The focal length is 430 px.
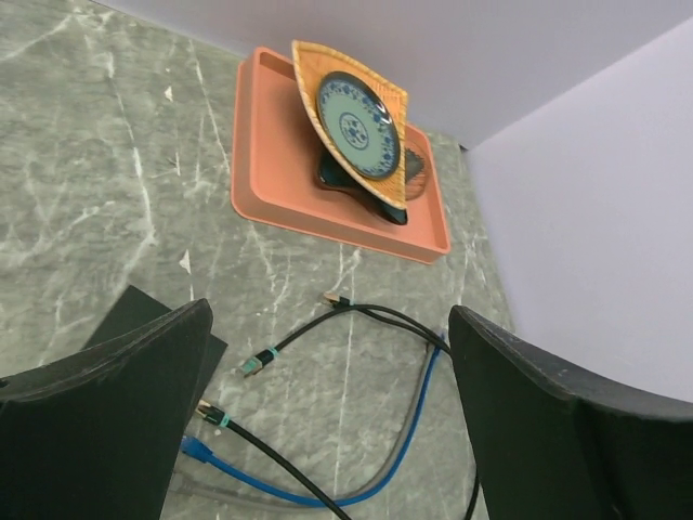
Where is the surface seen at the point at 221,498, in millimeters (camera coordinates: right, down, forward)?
(-106, 201, 359)

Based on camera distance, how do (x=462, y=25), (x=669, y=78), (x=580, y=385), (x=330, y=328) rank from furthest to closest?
(x=669, y=78)
(x=462, y=25)
(x=330, y=328)
(x=580, y=385)

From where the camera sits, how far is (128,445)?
3.72 inches

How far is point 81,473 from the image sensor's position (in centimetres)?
7.8

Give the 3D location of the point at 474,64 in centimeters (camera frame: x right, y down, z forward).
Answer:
(20.5, -31.4, 66.6)

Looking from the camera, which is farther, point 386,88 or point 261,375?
point 386,88

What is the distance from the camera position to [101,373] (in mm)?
85

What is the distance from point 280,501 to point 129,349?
0.359 meters

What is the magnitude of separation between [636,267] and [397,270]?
40.0 centimetres

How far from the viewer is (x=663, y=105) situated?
2.156 feet

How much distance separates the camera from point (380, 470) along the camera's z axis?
1.572 ft

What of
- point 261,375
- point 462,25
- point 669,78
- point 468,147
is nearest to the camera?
point 261,375

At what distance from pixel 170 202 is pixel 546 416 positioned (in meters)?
0.415

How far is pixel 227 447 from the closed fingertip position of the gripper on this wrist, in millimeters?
292

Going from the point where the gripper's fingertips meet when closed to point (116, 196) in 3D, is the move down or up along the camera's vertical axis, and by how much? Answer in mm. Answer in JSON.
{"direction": "up", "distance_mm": 79}

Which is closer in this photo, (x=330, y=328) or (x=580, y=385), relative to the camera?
(x=580, y=385)

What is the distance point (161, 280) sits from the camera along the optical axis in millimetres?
392

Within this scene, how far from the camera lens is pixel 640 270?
676mm

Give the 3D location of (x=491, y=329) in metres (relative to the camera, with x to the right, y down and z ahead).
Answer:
(0.039, 0.018, 0.114)

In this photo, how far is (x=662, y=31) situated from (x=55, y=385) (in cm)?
88.3

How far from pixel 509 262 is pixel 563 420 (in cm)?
82.0

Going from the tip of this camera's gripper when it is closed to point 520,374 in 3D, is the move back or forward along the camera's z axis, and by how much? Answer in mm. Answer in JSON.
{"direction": "back", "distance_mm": 62}

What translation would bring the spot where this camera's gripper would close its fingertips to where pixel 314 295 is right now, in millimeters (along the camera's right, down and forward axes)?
(-30, 21, 353)

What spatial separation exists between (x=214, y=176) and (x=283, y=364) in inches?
8.60

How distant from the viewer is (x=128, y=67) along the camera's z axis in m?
0.441

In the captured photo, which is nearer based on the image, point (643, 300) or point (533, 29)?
point (533, 29)

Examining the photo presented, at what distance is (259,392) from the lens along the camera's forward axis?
0.417 meters
